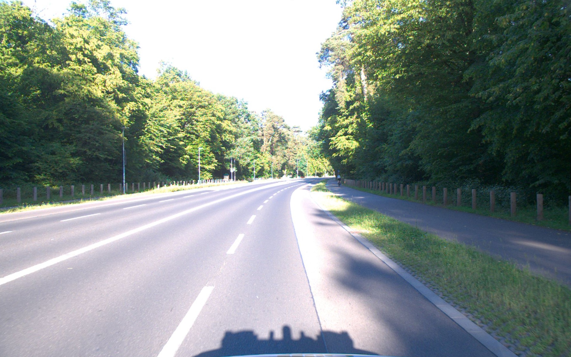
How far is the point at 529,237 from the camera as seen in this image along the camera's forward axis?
1155cm

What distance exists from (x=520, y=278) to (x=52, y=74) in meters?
37.4

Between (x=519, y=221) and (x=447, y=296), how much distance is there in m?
10.1

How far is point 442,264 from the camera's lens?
27.2 ft

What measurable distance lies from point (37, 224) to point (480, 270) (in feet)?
43.2

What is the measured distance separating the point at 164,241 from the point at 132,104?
35689 mm

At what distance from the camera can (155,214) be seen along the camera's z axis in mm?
18810

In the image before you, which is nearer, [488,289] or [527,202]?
[488,289]

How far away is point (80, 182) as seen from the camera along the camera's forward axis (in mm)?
38756

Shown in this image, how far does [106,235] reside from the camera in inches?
487

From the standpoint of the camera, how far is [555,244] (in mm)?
10464

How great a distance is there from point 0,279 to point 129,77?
39190 mm

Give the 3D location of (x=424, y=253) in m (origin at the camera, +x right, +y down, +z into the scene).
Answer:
(2.63, 1.46, 9.39)

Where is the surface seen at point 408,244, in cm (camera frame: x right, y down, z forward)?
(267, 146, 1080)

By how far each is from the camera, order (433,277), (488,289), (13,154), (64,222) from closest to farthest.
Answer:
(488,289)
(433,277)
(64,222)
(13,154)

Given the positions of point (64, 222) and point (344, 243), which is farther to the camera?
point (64, 222)

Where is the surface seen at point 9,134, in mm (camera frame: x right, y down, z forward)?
(-17579, -2457, 30105)

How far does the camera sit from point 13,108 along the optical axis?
30.1 metres

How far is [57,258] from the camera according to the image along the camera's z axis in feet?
28.9

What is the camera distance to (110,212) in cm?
1990

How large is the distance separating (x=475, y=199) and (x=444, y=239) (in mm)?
11531

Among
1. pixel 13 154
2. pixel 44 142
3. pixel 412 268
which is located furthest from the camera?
pixel 44 142

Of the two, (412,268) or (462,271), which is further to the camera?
(412,268)
